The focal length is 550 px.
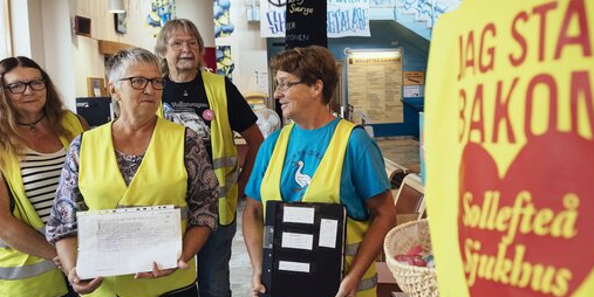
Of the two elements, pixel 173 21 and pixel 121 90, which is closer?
pixel 121 90

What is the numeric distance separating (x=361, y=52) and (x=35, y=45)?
925cm

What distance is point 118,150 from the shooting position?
170 cm

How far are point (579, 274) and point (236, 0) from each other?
40.8 ft

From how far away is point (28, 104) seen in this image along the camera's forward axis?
1.98 metres

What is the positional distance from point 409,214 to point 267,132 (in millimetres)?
3678

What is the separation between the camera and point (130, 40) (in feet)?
36.9

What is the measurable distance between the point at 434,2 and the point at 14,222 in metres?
12.4

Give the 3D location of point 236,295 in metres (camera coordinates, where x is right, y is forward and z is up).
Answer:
(-0.44, 3.96, -1.06)

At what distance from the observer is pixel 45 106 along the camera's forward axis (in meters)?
2.07

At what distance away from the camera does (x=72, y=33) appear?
6959 mm

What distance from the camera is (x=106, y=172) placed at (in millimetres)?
1637

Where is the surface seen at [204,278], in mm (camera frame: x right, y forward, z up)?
(-401, 2391, -567)

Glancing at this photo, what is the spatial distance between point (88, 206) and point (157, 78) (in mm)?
439

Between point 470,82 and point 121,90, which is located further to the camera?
point 121,90

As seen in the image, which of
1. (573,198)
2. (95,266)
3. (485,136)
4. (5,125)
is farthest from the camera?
(5,125)

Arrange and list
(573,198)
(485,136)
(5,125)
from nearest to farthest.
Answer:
1. (573,198)
2. (485,136)
3. (5,125)

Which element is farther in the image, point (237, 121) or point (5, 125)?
point (237, 121)

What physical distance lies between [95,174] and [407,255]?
979mm

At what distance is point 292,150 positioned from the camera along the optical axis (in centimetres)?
176

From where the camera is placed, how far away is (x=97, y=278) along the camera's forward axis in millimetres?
1635

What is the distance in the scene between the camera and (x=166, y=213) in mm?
1596

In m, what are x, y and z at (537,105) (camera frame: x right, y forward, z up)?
(0.25, 0.57, 0.04)
